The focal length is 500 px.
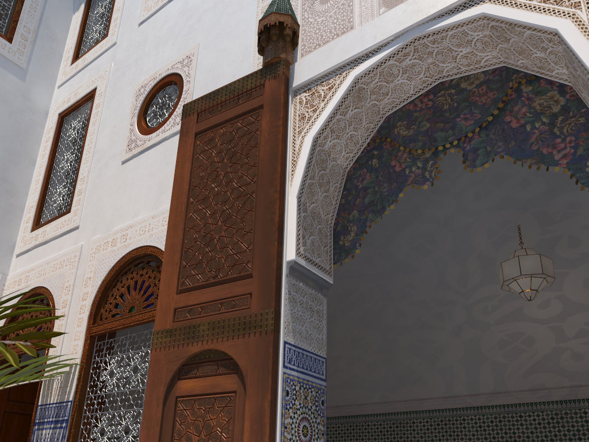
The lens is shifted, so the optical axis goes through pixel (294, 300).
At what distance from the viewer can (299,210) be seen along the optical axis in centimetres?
192

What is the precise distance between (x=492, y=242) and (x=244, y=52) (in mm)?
2365

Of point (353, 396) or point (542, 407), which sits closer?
point (542, 407)

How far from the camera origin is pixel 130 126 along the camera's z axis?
9.53 feet

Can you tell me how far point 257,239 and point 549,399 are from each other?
2.45m

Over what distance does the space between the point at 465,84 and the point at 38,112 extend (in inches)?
123

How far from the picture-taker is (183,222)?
212cm

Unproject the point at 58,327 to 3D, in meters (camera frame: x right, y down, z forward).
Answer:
(-1.26, 0.14, 2.69)

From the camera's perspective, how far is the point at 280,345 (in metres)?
1.72

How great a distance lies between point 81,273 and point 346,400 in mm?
2351

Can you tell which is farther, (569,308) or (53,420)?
(569,308)

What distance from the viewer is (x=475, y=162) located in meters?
1.83

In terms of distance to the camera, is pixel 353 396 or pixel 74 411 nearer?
pixel 74 411

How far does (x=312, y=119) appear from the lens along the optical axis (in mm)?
1997

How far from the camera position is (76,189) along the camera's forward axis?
10.1 ft

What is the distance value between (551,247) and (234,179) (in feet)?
8.42

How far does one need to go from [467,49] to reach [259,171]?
881 mm

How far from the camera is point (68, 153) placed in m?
3.38

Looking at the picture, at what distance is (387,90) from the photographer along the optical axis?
2010 mm

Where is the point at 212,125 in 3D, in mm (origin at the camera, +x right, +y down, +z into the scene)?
(-364, -776, 2237)

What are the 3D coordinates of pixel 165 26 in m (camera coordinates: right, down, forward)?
(-0.78, -1.66, 3.05)

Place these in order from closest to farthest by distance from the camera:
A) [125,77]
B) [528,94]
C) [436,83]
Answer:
[528,94] → [436,83] → [125,77]

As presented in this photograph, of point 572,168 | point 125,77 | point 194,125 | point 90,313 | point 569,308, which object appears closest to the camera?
point 572,168
